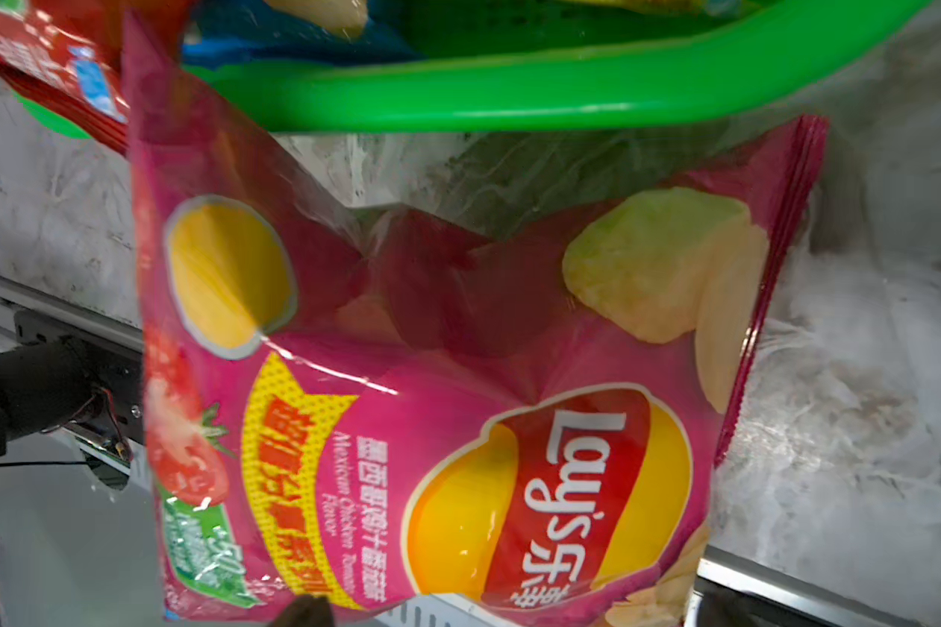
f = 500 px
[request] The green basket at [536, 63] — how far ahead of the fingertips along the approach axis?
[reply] 3.3 inches
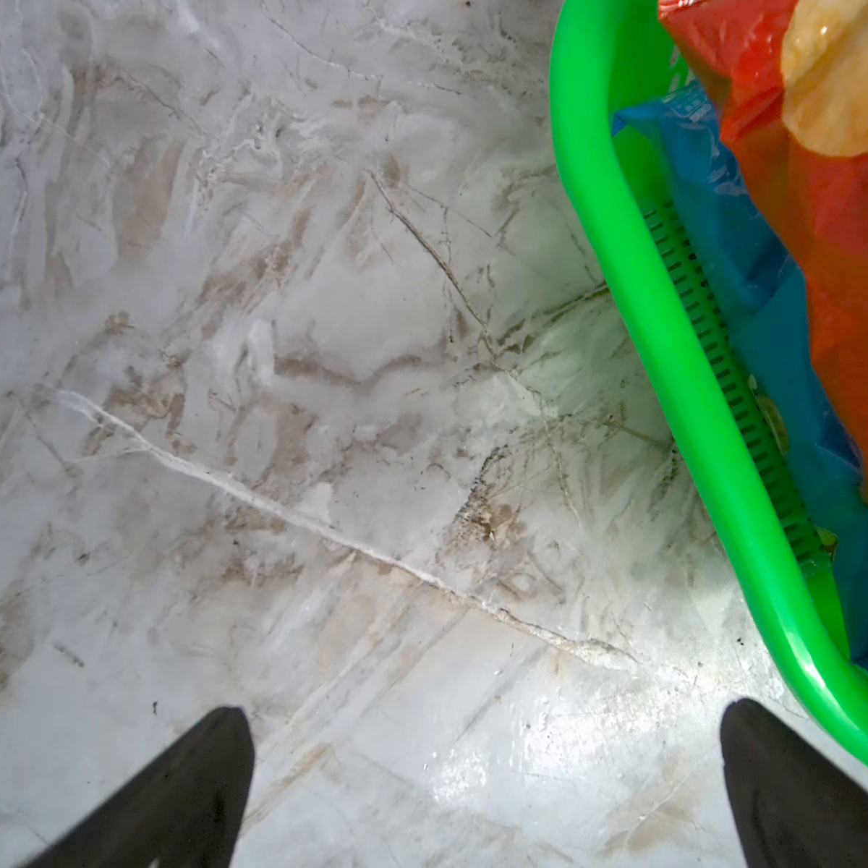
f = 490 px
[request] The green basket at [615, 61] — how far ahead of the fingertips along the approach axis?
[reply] 4.8 inches
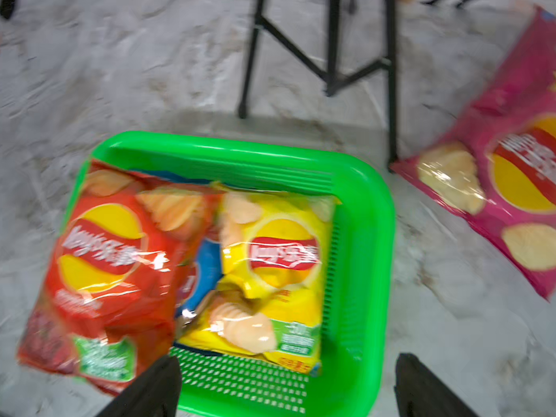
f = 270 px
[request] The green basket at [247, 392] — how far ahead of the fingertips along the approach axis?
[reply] 4.4 inches
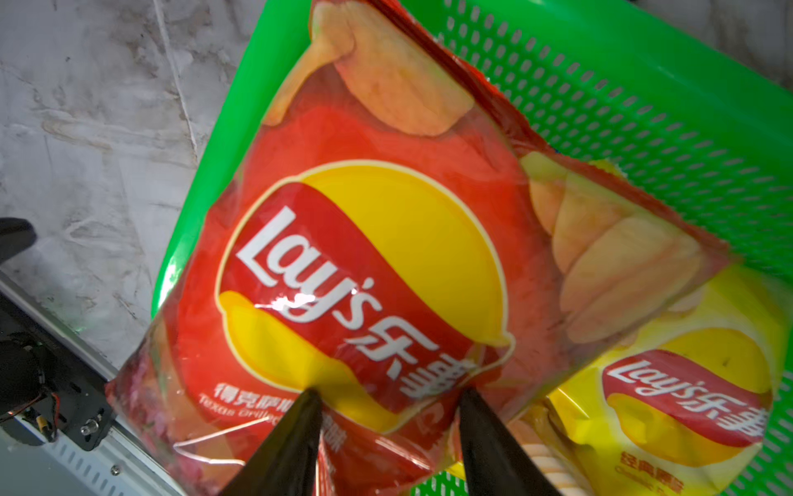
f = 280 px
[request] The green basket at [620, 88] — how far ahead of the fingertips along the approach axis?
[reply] 3.0 inches
